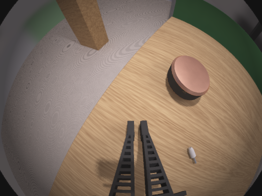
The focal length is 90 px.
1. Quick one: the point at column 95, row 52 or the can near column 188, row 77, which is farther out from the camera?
the point at column 95, row 52
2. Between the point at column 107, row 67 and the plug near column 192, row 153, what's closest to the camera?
the plug near column 192, row 153
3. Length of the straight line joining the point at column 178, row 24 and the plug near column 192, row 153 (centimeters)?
39.4 cm
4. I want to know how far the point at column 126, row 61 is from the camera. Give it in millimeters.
1042 mm
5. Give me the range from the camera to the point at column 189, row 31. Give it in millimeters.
223 mm
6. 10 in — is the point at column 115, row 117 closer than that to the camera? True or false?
true
